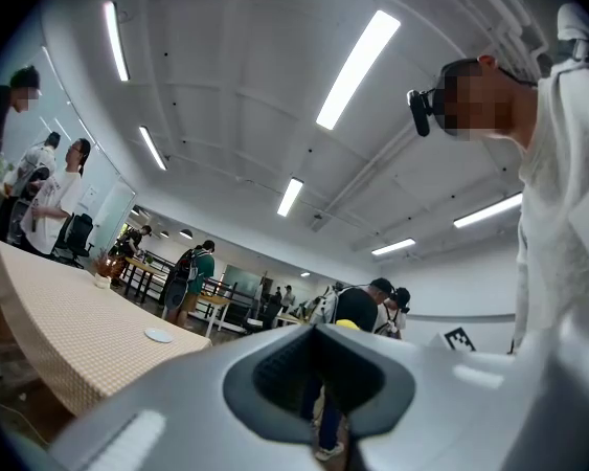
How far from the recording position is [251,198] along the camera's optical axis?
4668 millimetres

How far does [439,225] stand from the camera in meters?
2.746

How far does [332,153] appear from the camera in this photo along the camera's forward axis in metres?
2.677

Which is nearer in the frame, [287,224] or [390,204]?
[390,204]

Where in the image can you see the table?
[53,323]

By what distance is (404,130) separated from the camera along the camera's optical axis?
5.364ft

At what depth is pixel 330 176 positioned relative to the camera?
3158 millimetres

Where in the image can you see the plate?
(158,335)

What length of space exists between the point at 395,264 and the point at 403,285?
78.0cm

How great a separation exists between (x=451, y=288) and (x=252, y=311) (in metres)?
4.830

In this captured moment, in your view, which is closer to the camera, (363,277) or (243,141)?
(243,141)

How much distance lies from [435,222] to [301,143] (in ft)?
10.851

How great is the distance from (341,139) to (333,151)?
1.066 feet

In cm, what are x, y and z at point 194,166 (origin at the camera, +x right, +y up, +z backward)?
(-295.6, 201.9, -410.6)

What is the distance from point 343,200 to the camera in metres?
3.474

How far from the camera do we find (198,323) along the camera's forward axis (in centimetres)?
302.4

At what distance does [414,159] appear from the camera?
78.22 inches

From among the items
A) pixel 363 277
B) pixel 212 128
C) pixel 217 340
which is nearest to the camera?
pixel 217 340

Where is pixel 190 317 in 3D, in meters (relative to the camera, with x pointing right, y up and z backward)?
(-2.585, -1.971, -3.267)
